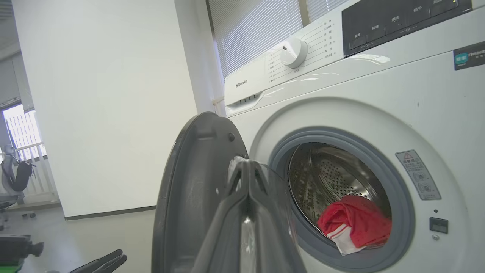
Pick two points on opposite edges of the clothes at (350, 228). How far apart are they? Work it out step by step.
Physical size ≈ 14.6 cm
Edge pixels: (334, 243), (377, 206)
Size in the image = √((377 - 334)² + (243 - 206)²) = 57 px
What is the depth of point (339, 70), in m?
0.309
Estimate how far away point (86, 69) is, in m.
1.519
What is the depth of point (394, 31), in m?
0.246
